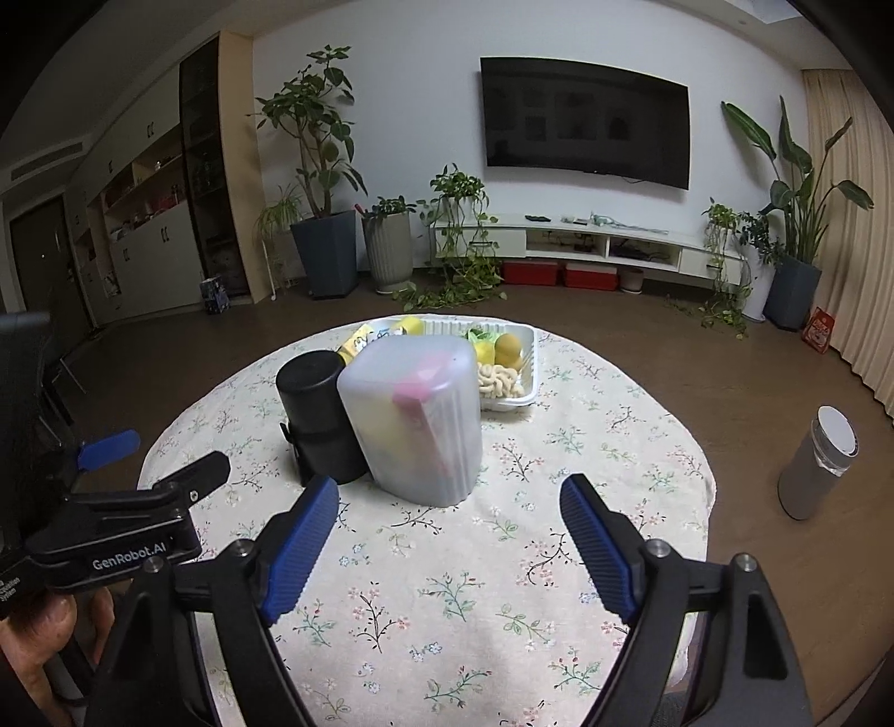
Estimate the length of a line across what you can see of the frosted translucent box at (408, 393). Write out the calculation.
True size ≈ 15.2 cm
Edge pixels: (406, 334), (413, 503)
Size in the image = √((413 - 406)² + (503 - 334)²) = 169 px
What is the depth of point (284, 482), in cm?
32.6
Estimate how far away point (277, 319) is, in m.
1.923
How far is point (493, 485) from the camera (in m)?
0.314
